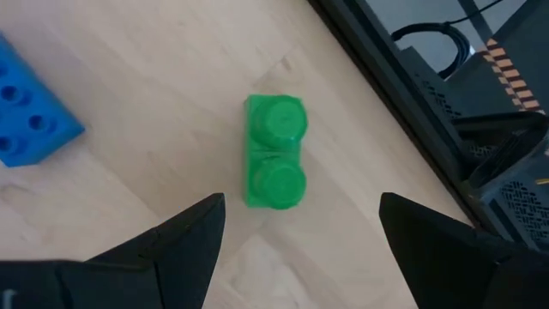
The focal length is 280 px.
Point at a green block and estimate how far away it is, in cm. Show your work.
Location: (275, 180)
Edge pixels: (274, 208), (276, 95)
Span in pixels = sqrt((276 - 274)^2 + (208 - 95)^2) = 113 px
Physical span ≈ 5.6 cm
Distance = focal length * physical span / span in pixels = 280 * 5.6 / 113 = 13.9 cm
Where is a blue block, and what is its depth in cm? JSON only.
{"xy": [40, 125], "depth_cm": 12.8}
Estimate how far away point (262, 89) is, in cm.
17.0
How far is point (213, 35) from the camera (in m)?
0.162
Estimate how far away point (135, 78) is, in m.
0.153
